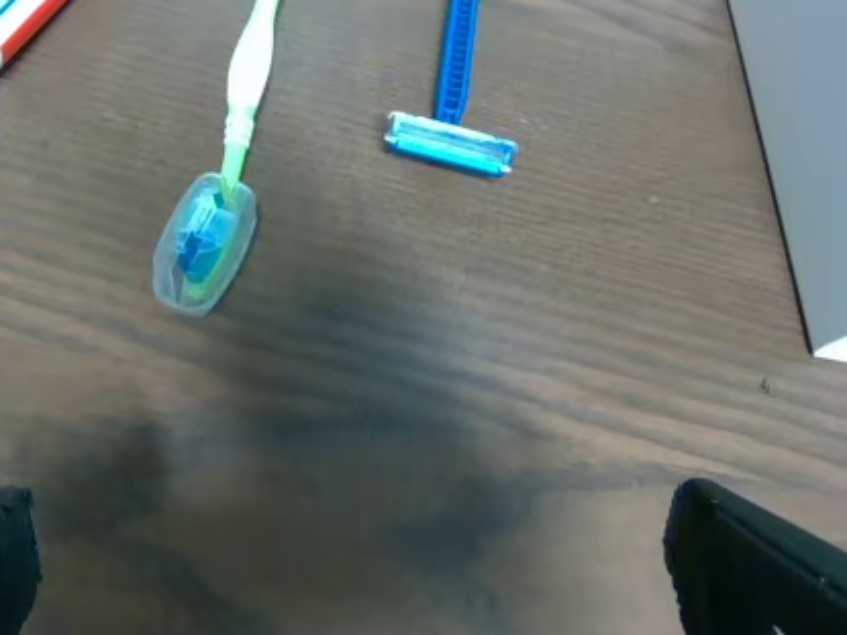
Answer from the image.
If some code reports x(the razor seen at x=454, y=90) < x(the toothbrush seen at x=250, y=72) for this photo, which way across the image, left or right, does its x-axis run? left
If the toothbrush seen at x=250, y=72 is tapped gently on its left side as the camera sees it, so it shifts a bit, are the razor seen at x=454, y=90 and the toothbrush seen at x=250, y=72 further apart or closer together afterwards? closer together
